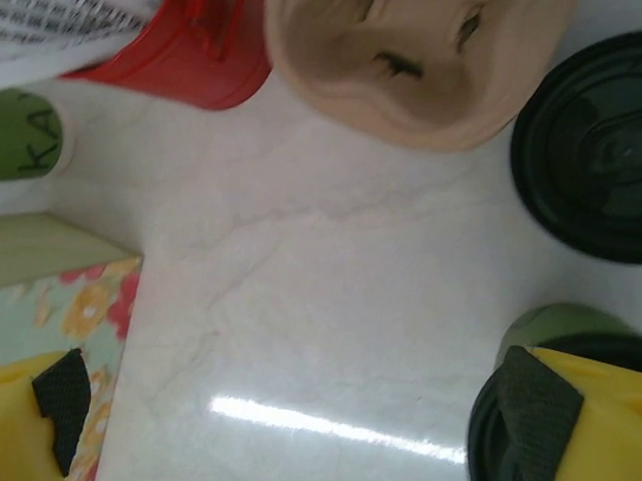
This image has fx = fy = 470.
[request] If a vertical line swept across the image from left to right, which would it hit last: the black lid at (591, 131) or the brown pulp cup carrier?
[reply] The black lid.
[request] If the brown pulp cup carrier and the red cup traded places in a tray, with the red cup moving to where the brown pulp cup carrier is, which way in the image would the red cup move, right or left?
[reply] Right.
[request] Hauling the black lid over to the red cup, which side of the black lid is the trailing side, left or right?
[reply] Right.
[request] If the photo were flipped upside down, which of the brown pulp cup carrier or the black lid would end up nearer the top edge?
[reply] The black lid.
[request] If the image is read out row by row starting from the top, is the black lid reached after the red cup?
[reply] Yes.
